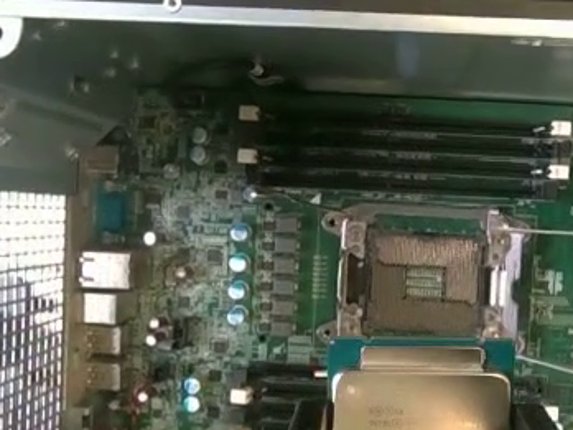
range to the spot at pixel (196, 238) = 0.336m
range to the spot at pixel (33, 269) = 0.279m
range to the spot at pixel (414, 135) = 0.318m
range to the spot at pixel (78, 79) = 0.251m
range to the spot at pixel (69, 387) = 0.313m
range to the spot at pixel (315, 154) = 0.325m
